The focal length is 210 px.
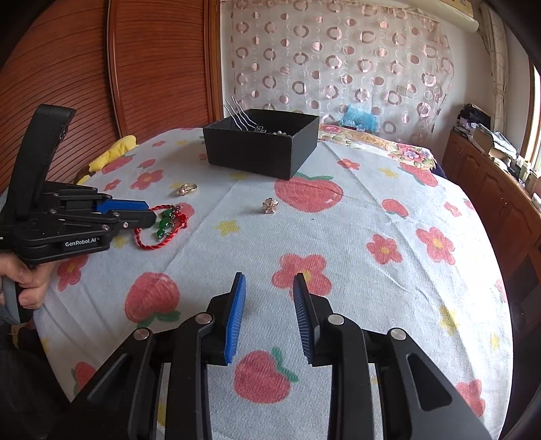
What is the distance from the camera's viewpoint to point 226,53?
65.67 inches

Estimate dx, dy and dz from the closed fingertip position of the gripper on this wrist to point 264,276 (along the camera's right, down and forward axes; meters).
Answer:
(-0.005, -0.001, 0.023)

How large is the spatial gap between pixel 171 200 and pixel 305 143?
0.19 m

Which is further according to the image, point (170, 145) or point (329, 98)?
point (329, 98)

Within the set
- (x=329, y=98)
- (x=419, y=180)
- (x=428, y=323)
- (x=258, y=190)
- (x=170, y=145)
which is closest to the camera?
(x=428, y=323)

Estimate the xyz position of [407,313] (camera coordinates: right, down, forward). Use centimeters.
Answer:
(10.3, 6.4, 12.2)

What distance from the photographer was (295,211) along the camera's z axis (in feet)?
0.68

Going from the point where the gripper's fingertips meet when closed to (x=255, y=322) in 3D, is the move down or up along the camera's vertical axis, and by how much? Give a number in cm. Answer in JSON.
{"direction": "down", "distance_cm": 2.5}

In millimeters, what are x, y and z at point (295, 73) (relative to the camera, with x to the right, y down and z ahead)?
(252, -1542, 1651)

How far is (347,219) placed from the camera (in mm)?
197

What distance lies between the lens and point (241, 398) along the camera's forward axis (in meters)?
0.09

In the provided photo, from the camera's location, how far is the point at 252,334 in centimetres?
12.0

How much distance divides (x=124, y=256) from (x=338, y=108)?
217.6 centimetres

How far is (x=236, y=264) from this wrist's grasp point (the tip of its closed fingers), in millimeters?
42

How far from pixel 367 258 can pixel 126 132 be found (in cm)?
105.3

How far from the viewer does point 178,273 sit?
0.500 ft

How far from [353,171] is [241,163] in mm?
156

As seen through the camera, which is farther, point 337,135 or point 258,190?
point 337,135

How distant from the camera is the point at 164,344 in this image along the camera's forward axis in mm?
62

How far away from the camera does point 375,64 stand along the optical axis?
1.30 m

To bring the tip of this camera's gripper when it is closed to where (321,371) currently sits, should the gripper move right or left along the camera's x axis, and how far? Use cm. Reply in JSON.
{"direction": "right", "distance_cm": 3.0}

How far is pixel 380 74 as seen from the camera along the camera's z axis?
1.34m

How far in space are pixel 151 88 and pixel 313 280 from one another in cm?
114.8

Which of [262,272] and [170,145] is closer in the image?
[262,272]

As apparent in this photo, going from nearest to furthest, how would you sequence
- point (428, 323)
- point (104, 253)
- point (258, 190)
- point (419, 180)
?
point (428, 323) → point (104, 253) → point (258, 190) → point (419, 180)

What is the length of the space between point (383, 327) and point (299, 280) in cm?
7.4

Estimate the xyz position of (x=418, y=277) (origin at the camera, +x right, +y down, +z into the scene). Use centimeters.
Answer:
(12.9, 4.3, 14.4)
